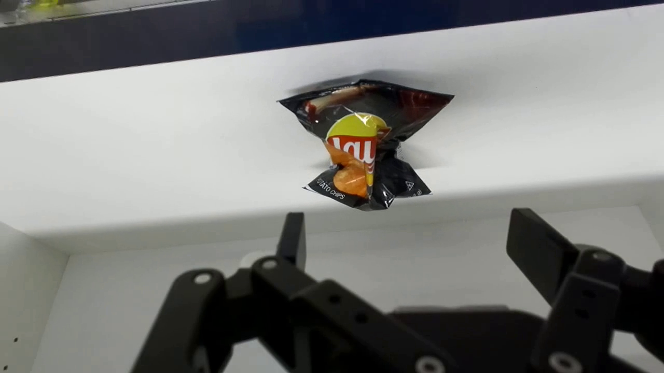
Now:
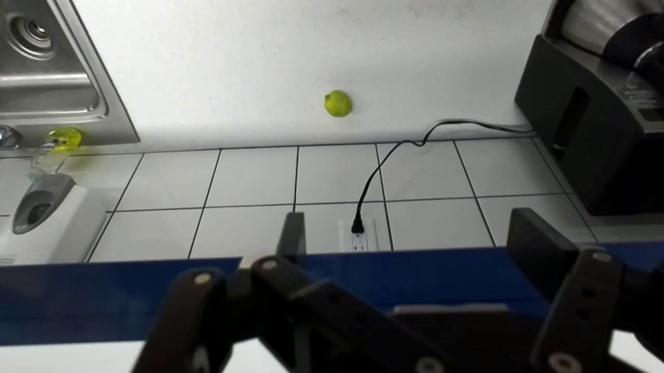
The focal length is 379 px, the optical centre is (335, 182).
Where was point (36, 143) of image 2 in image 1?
[16, 4]
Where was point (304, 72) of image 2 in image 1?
out of view
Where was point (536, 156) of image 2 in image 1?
out of view
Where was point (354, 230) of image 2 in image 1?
hidden
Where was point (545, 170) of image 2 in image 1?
out of view
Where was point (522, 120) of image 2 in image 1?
out of view
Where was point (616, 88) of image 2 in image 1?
out of view
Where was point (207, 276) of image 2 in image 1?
on the gripper
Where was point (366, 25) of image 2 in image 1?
out of view
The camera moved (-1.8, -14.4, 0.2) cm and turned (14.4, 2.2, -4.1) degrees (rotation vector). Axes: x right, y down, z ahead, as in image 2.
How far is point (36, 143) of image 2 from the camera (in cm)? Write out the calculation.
Match in image 1: (16, 4)
Lens distortion: small
Corrected for the turn = (16, 4) rotated by (-14.4, -2.2, 4.1) degrees = (30, 85)
Parallax in y = 85 − 143 = -58 px
Pixels from centre = 85 − 182 = -97 px
Depth = (focal length × move down − pixels from centre × move ahead) ÷ parallax = (379 × (-14.4) − (-97) × 0.2) ÷ (-58) = (-5457.6 − (-19.4)) ÷ (-58) = -5438.2 ÷ (-58) = 93.8 cm
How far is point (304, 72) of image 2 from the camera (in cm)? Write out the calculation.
Match in image 1: out of view, so can't triangulate
Depth ≈ 84.3 cm
